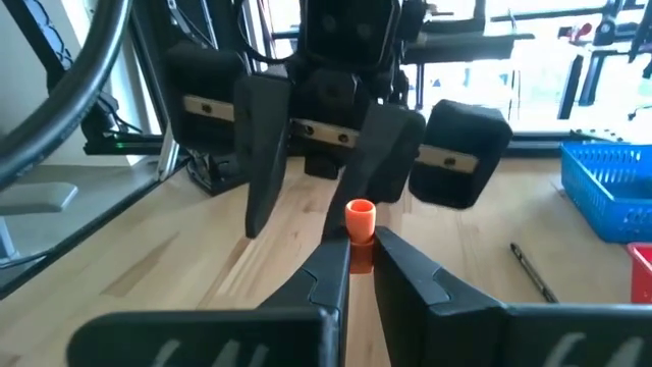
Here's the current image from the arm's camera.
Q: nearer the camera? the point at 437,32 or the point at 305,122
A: the point at 305,122
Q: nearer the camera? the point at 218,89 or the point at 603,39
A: the point at 218,89
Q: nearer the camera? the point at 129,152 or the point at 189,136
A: the point at 189,136
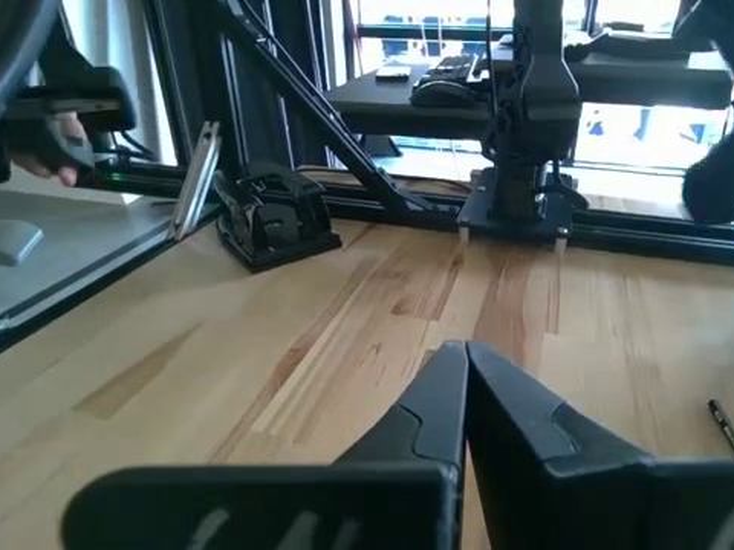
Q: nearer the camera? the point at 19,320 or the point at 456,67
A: the point at 19,320
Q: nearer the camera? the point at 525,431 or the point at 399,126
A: the point at 525,431
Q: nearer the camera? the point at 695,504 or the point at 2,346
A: the point at 695,504
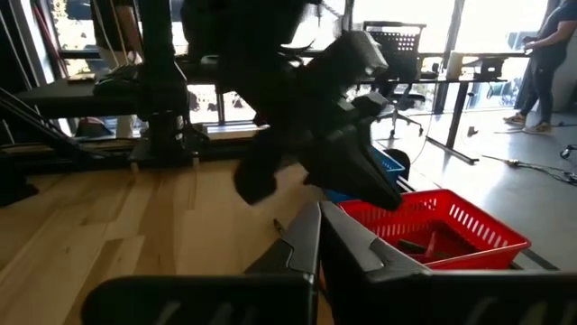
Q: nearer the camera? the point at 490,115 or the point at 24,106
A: the point at 24,106
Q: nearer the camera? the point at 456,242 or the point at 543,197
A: the point at 456,242
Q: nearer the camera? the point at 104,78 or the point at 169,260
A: the point at 169,260
